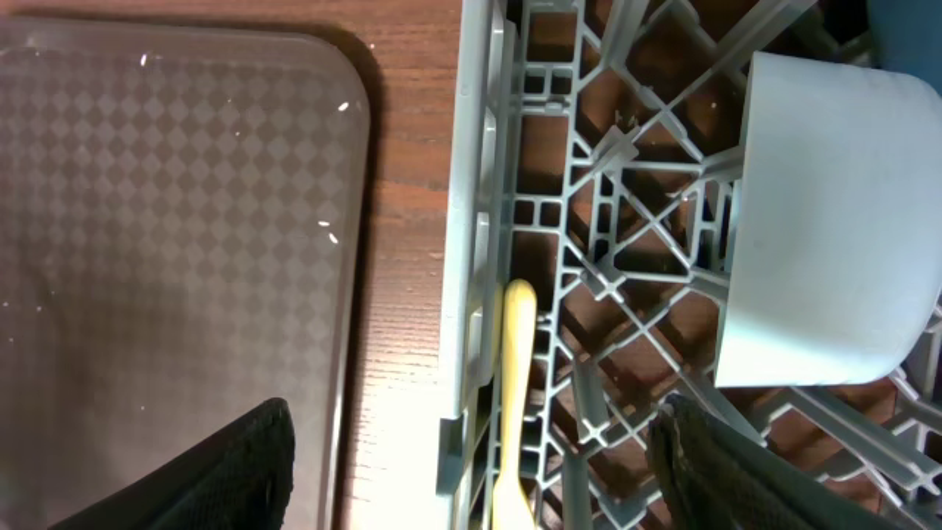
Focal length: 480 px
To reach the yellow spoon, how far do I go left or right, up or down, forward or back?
Right: 0.024 m, down: 0.158 m, forward: 0.110 m.
